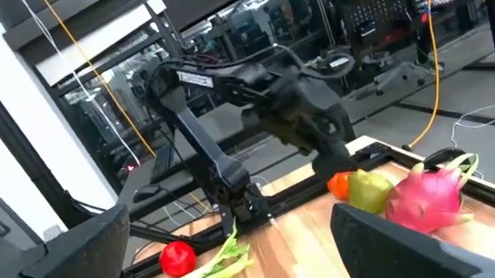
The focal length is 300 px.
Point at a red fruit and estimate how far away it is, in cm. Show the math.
Position in the image: (177, 256)
Edge pixels: (161, 267), (193, 251)
Size in pixels = sqrt((193 - 161)^2 + (267 - 251)^2) = 36 px
Physical size ≈ 8.1 cm
Distance = focal length * physical size / size in pixels = 300 * 8.1 / 36 = 67.5 cm
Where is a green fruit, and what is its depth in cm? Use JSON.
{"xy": [371, 187], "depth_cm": 54.9}
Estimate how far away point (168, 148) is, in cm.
146.8
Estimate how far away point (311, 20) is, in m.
3.355
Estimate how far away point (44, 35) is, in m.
3.157
